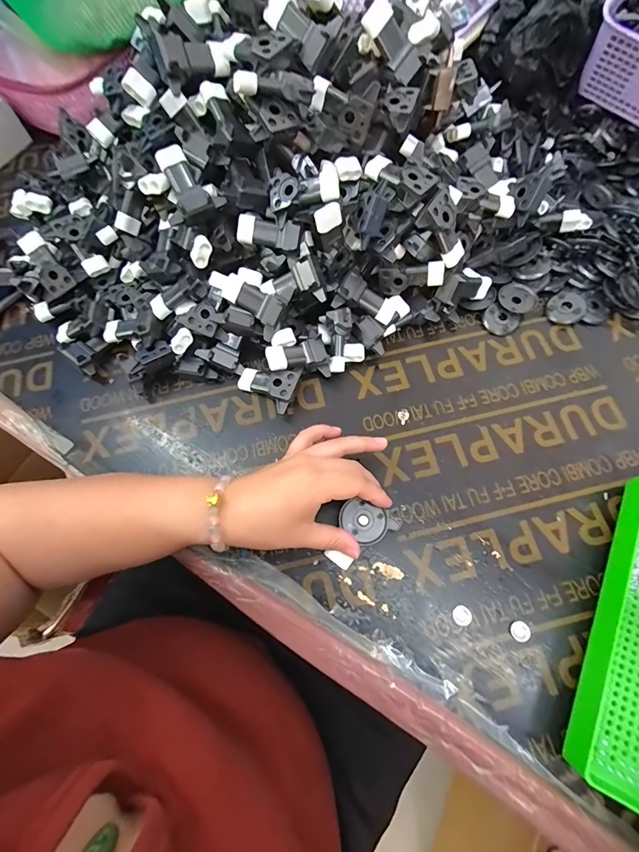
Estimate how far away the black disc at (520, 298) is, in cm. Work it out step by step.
Endpoints: (500, 288), (533, 308)
Real span ≈ 4.4 cm
Span in the image = √((533 − 500)² + (308 − 288)²) = 39 px
Focal length ≈ 370 px
Distance from the camera = focal length × real span ÷ span in the image = 370 × 4.4 ÷ 39 = 41.7 cm
